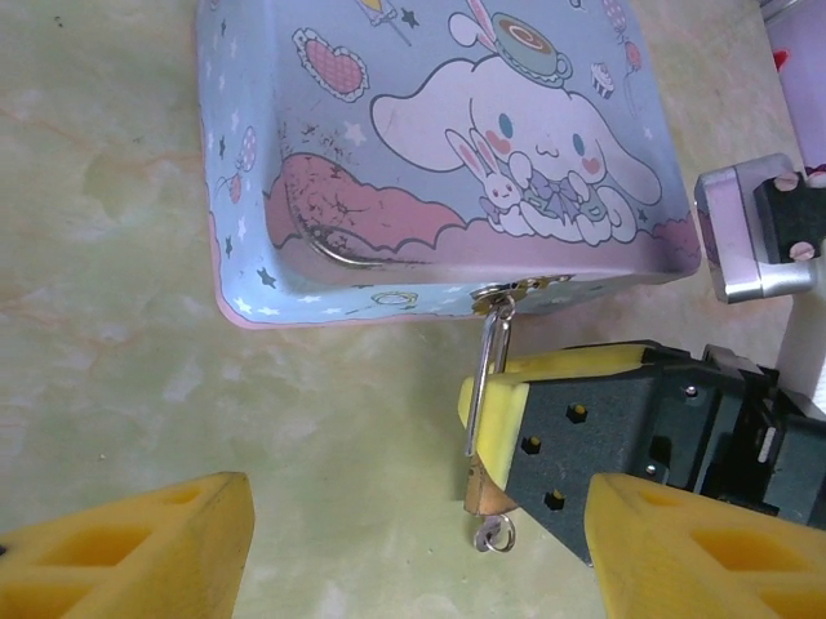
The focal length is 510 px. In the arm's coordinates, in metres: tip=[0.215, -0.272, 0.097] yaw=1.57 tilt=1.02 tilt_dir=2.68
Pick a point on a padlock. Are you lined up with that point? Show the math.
Padlock: pixel (480, 488)
Where the gripper would land if lowered straight down: (264, 478)
Error right in the picture ≈ 0.080 m
Error up in the picture ≈ -0.001 m
Picture right, in the arm's axes = (cos(yaw), sin(yaw)) = (cos(1.57), sin(1.57)) = (0.001, 1.000)
Picture up, in the arm's axes = (-sin(yaw), cos(yaw)) = (-1.000, 0.001)
Move = error right × picture right + error up × picture up = 0.080 × (0.001, 1.000) + (-0.001) × (-1.000, 0.001) = (0.001, 0.080) m
Target = tip + move = (0.215, -0.272) + (0.001, 0.080) = (0.216, -0.192) m
Length of the move = √(0.001² + 0.080²) = 0.080 m
Lined up (within 0.02 m)? 0.080 ≥ 0.02, so no
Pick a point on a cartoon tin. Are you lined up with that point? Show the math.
Cartoon tin: pixel (426, 155)
Where the gripper would land if lowered straight down: (264, 478)
Error right in the picture ≈ 0.006 m
Error up in the picture ≈ 0.077 m
Picture right, in the arm's axes = (cos(yaw), sin(yaw)) = (cos(1.57), sin(1.57)) = (0.001, 1.000)
Picture up, in the arm's axes = (-sin(yaw), cos(yaw)) = (-1.000, 0.001)
Move = error right × picture right + error up × picture up = 0.006 × (0.001, 1.000) + 0.077 × (-1.000, 0.001) = (-0.077, 0.006) m
Target = tip + move = (0.215, -0.272) + (-0.077, 0.006) = (0.138, -0.266) m
Length of the move = √((-0.077)² + 0.006²) = 0.077 m
Lined up (within 0.02 m)? 0.077 ≥ 0.02, so no
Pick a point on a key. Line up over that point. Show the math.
Key: pixel (493, 534)
Where the gripper would land if lowered straight down: (264, 478)
Error right in the picture ≈ 0.096 m
Error up in the picture ≈ -0.018 m
Picture right, in the arm's axes = (cos(yaw), sin(yaw)) = (cos(1.57), sin(1.57)) = (0.001, 1.000)
Picture up, in the arm's axes = (-sin(yaw), cos(yaw)) = (-1.000, 0.001)
Move = error right × picture right + error up × picture up = 0.096 × (0.001, 1.000) + (-0.018) × (-1.000, 0.001) = (0.018, 0.096) m
Target = tip + move = (0.215, -0.272) + (0.018, 0.096) = (0.233, -0.176) m
Length of the move = √(0.018² + 0.096²) = 0.098 m
Lined up to begin with (within 0.02 m)? 0.098 ≥ 0.02, so no
